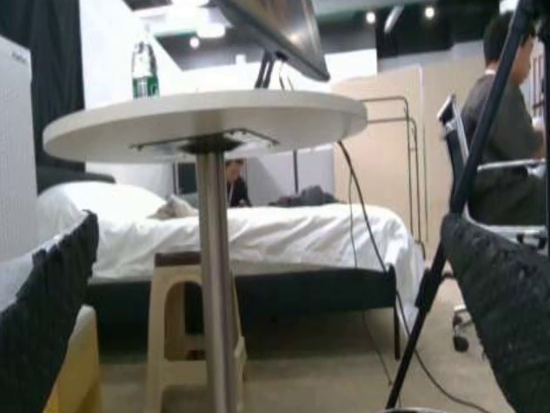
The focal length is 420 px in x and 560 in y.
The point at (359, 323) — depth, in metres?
around 2.679 m
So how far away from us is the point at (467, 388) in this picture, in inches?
around 65.7 in
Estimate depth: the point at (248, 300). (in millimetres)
around 2146 mm
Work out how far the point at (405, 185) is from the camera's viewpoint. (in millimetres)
around 4553 mm
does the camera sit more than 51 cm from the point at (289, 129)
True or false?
true
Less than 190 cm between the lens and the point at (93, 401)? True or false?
true
